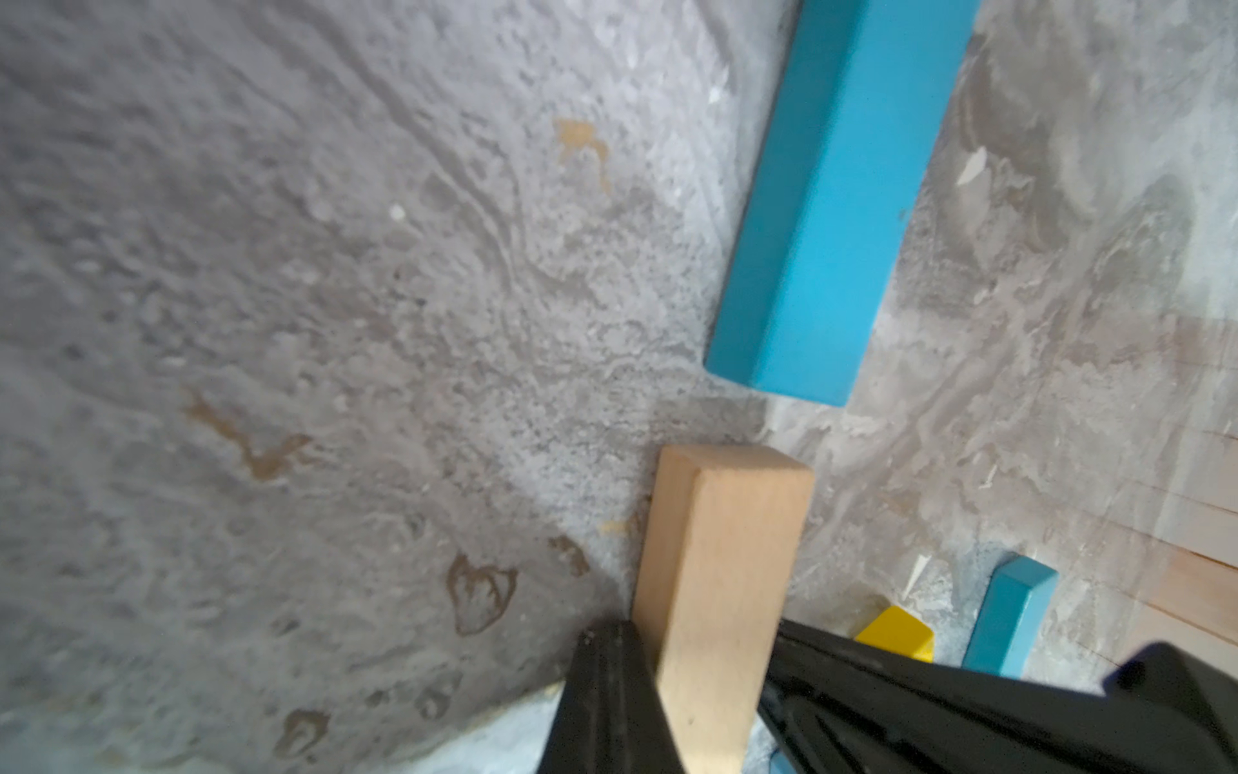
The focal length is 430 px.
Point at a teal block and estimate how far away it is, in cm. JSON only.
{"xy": [874, 57], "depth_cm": 7.0}
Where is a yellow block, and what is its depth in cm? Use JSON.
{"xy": [896, 633], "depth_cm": 15.2}
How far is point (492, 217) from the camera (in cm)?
6.4
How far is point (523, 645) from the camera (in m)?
0.087
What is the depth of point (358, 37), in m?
0.052
